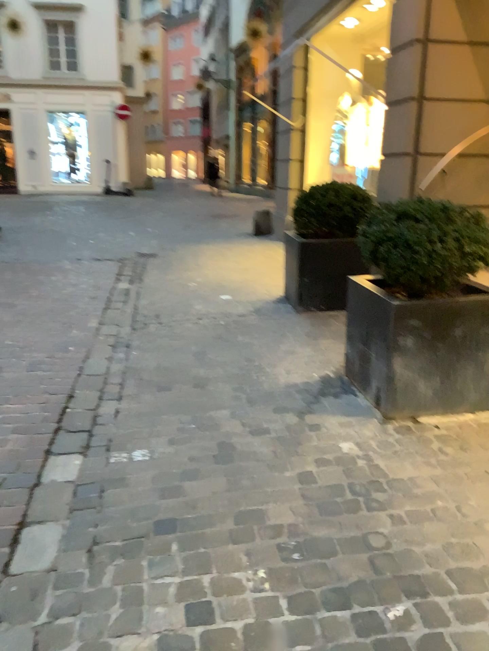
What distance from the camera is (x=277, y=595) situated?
62.9 inches

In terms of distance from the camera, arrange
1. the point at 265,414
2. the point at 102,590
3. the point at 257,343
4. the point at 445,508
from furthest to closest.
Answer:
the point at 257,343
the point at 265,414
the point at 445,508
the point at 102,590

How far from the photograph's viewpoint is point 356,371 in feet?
10.1

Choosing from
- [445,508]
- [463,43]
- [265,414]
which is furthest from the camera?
[463,43]

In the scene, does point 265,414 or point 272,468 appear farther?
point 265,414

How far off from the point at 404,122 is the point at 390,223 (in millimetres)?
2010

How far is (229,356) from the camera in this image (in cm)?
353

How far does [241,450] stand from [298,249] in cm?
231

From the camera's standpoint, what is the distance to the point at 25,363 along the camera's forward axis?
3.38 meters

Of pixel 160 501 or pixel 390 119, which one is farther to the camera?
pixel 390 119

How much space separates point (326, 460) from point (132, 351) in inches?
69.3

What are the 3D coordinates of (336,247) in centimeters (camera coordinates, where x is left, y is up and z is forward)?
(-74, 57, 431)

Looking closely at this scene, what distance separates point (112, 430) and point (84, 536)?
778 millimetres

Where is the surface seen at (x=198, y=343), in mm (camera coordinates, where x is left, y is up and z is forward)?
(313, -175, 3770)

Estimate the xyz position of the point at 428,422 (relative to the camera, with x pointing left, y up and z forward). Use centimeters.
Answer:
(-89, -50, 261)

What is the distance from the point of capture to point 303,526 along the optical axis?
1.89m

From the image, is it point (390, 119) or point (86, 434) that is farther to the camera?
point (390, 119)

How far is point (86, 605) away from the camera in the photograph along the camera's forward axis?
1.57 metres

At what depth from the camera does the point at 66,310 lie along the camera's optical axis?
14.8 ft

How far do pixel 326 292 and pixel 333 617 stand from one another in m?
3.15

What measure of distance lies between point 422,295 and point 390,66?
2506mm

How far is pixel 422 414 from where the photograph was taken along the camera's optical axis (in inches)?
106

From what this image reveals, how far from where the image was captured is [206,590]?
63.5 inches
